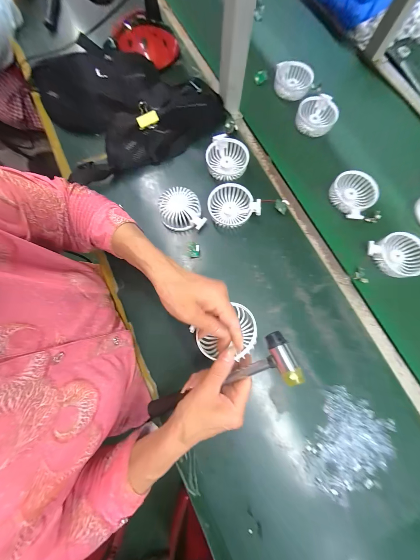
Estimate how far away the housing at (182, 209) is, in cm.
40.4
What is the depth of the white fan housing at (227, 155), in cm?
43.2
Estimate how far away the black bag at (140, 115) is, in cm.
43.9
